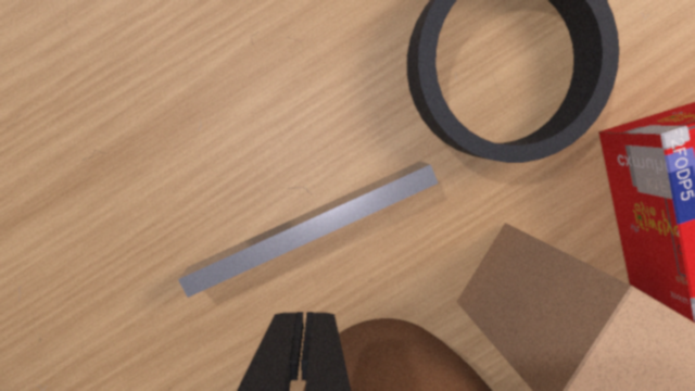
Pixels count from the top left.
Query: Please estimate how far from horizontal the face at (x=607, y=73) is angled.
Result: 0°
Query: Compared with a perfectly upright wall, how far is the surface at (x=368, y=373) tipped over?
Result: 2°
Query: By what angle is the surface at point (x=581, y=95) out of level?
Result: 90°
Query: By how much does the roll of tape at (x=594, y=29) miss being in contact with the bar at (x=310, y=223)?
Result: 0.6 in
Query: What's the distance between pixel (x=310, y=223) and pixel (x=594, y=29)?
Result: 6.1 in
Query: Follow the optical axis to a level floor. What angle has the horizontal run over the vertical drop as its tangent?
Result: 10°
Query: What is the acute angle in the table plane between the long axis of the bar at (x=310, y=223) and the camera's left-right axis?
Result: 24°
